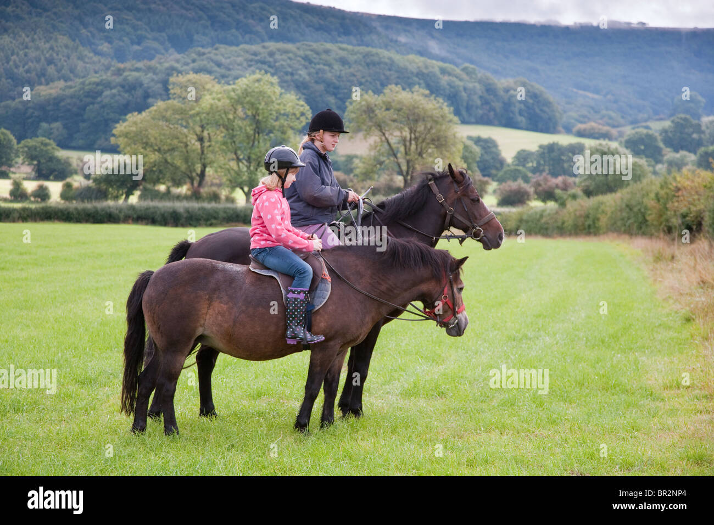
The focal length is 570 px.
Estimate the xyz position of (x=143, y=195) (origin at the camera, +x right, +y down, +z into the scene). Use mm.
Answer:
(-23757, -7430, 63688)

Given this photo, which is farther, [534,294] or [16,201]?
[16,201]

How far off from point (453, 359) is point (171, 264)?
5.58 m

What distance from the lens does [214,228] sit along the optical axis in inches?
2032

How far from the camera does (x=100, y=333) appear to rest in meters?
10.6

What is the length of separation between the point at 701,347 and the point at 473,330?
13.8 feet

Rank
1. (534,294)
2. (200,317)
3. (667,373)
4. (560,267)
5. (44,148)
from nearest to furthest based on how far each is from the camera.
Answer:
(200,317)
(667,373)
(534,294)
(560,267)
(44,148)

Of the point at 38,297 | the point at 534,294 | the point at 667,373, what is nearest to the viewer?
the point at 667,373

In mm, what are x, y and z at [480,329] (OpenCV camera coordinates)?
(2642, 1435, 12203)

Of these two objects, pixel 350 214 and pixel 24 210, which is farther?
pixel 24 210

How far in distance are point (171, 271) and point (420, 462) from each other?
2975 mm

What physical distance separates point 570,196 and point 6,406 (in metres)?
65.7

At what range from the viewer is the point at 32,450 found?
5.31m

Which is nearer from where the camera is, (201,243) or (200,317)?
(200,317)

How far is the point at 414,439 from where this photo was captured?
593 centimetres

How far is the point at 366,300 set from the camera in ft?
20.0

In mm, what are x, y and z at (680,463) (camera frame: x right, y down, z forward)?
(2961, 1836, 5230)

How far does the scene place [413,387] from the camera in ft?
26.0

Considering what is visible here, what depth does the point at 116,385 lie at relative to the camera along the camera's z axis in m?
7.72

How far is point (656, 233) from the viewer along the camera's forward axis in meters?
29.0

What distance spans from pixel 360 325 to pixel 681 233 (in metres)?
22.9

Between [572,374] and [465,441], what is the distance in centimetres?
335
